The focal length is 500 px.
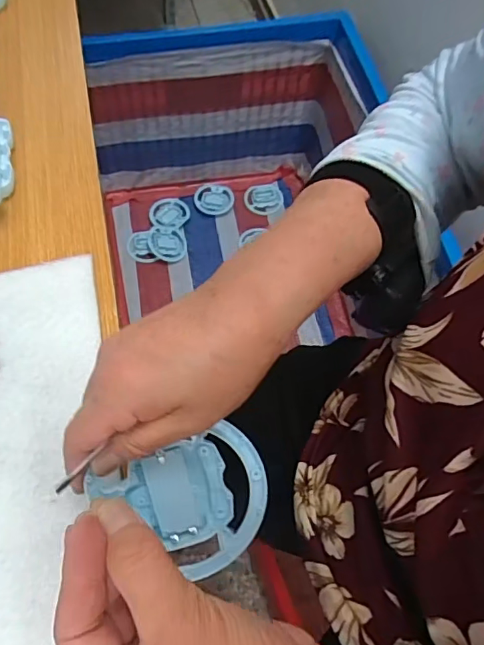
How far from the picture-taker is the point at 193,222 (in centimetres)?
137.7

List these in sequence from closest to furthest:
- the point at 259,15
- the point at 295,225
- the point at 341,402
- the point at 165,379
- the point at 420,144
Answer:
the point at 165,379
the point at 295,225
the point at 420,144
the point at 341,402
the point at 259,15

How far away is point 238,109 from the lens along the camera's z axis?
1.27 m

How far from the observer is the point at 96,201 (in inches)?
17.09

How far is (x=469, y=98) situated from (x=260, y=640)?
0.30 metres

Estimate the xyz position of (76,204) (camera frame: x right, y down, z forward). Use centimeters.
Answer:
(-14.9, -10.0, 43.1)

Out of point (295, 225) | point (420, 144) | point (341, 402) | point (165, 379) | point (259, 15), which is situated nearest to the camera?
point (165, 379)

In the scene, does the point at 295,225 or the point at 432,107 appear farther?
the point at 432,107

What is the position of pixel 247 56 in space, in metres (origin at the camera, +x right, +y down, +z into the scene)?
(-0.003, -0.566, 1.141)

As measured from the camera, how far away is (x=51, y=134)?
0.47m

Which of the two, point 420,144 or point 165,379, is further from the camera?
point 420,144

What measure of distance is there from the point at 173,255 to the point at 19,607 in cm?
112.4

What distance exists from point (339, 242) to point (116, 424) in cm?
15.4

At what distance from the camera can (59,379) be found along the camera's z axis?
0.34 m

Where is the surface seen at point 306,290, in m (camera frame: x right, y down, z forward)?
(0.030, -0.014, 0.266)

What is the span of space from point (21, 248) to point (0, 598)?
10.39 inches

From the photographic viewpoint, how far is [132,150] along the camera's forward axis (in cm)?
131.3

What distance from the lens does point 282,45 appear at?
3.759 ft

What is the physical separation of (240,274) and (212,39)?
3.245 ft

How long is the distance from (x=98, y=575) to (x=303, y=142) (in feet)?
4.36

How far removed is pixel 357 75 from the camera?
127.1 centimetres

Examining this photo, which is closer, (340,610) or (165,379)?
(165,379)

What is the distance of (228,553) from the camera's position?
29.0cm
